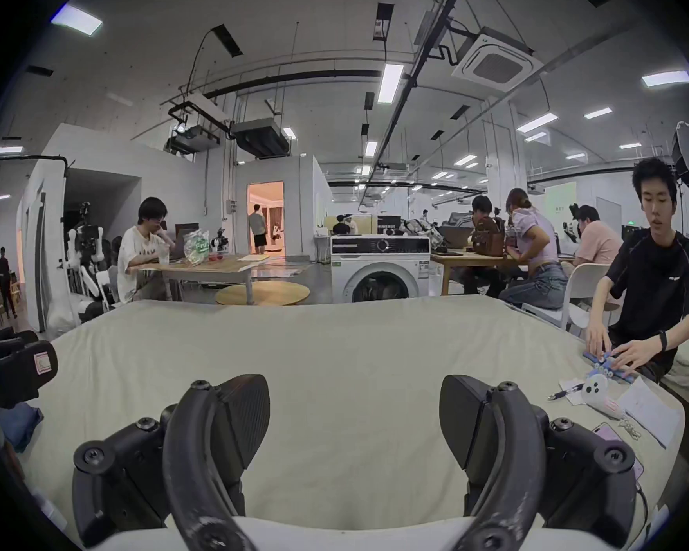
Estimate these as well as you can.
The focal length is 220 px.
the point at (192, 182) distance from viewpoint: 185.9 inches
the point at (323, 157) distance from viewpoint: 298.8 inches
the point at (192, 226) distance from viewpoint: 180.5 inches
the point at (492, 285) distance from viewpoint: 71.1 inches
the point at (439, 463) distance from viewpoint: 8.5 inches
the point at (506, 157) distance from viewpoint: 185.3 inches
